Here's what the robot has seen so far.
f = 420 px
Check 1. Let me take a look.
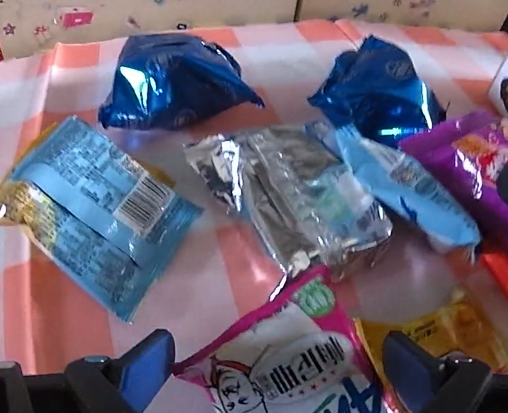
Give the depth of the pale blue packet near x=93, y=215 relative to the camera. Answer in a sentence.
The pale blue packet near x=93, y=215 has a depth from the camera of 17 cm.
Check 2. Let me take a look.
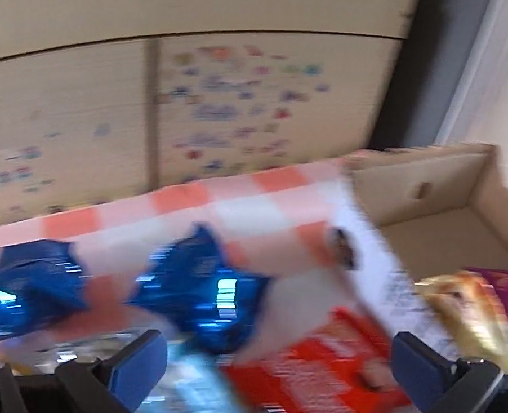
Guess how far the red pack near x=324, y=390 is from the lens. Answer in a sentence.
Along the camera's viewing axis, the red pack near x=324, y=390 is 23 cm out.
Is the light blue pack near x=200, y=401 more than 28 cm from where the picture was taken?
no
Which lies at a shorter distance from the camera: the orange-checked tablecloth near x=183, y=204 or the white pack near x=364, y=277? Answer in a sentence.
Of the white pack near x=364, y=277 and the orange-checked tablecloth near x=183, y=204, the one nearer the lens is the white pack.
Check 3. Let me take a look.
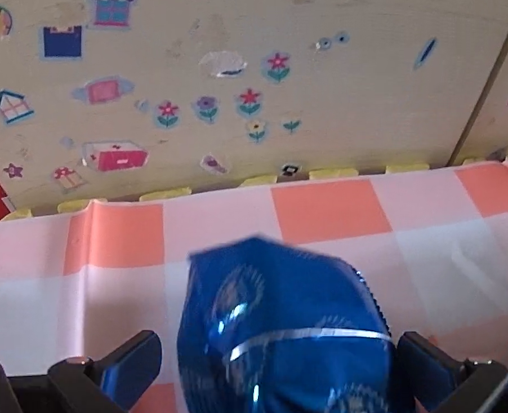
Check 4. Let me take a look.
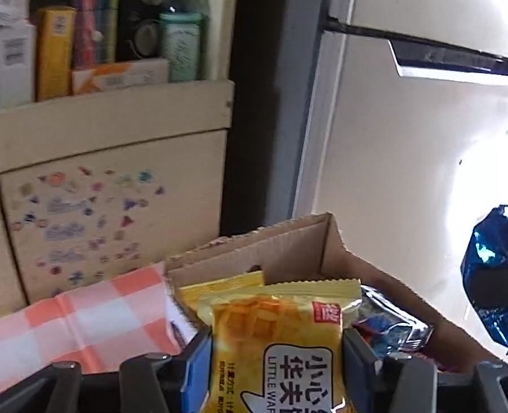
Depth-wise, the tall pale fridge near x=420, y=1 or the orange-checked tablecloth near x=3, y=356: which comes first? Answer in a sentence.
Between the tall pale fridge near x=420, y=1 and the orange-checked tablecloth near x=3, y=356, the one closer to the camera is the orange-checked tablecloth.
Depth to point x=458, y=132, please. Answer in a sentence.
From the viewpoint of this photo, point x=458, y=132 is 62 cm away.
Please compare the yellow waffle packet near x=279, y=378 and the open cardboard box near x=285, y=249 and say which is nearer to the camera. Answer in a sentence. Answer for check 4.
Looking at the yellow waffle packet near x=279, y=378 and the open cardboard box near x=285, y=249, the camera sits closer to the yellow waffle packet.
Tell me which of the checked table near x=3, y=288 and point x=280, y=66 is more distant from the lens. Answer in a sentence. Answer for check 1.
Out of the checked table near x=3, y=288 and point x=280, y=66, the one further from the camera is point x=280, y=66.
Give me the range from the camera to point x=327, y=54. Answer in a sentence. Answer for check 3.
The estimated depth of point x=327, y=54 from the camera is 17 cm.
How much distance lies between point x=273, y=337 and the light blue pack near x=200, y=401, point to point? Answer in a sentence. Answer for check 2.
The straight-line distance between point x=273, y=337 and the light blue pack near x=200, y=401 is 9 cm.
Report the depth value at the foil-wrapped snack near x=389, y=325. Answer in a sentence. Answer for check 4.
The foil-wrapped snack near x=389, y=325 appears at a camera distance of 32 cm.
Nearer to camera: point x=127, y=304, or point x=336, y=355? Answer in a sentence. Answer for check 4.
Of point x=127, y=304 and point x=336, y=355, the one in front from the camera's view is point x=336, y=355.
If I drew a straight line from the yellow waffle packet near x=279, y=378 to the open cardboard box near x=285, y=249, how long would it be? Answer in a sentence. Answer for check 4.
Taking depth into account, the yellow waffle packet near x=279, y=378 and the open cardboard box near x=285, y=249 are 30 cm apart.
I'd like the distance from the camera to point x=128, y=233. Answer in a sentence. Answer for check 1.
The camera's distance to point x=128, y=233 comes out to 18 cm.
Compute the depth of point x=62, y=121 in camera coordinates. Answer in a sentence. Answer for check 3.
The depth of point x=62, y=121 is 18 cm.
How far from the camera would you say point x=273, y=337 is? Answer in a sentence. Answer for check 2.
The depth of point x=273, y=337 is 29 cm.
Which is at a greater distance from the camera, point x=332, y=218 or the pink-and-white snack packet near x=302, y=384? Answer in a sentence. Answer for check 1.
Depth comparison of point x=332, y=218 and the pink-and-white snack packet near x=302, y=384: the farther is point x=332, y=218.
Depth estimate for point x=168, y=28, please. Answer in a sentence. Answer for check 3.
Measured from the camera, point x=168, y=28 is 15 cm away.
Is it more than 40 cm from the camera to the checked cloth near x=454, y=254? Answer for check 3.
no
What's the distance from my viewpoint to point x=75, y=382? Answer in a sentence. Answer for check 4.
The estimated depth of point x=75, y=382 from the camera is 8 cm.
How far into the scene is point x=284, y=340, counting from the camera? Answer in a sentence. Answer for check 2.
Measured from the camera, point x=284, y=340 is 29 cm away.
